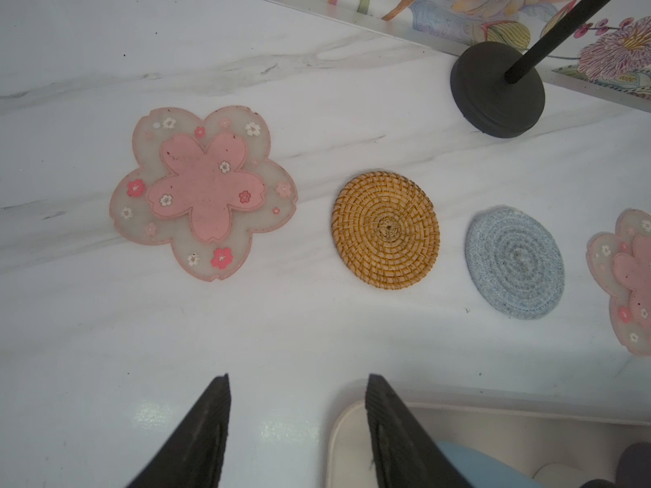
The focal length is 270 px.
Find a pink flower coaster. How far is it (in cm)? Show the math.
Location: (207, 192)
Edges: (132, 142), (280, 226)
Span in the image = √((280 - 132)² + (226 - 142)²) = 170 px
Real span ≈ 14.7 cm
Distance = focal length · real span / span in the image = 270 · 14.7 / 170 = 23.3 cm
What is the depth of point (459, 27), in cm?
34.5
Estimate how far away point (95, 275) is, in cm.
21.4
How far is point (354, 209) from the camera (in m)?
0.257
